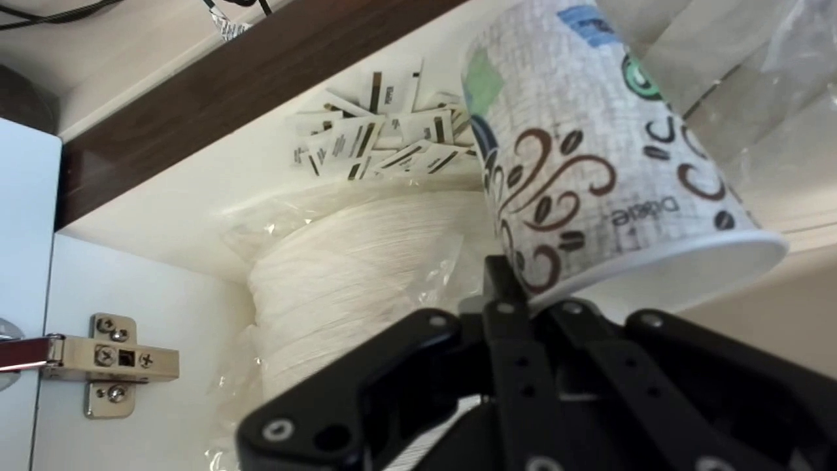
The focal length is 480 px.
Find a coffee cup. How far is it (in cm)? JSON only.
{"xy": [588, 150], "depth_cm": 13.5}
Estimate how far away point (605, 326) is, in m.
0.119
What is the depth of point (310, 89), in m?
0.207
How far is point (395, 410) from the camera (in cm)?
10.8
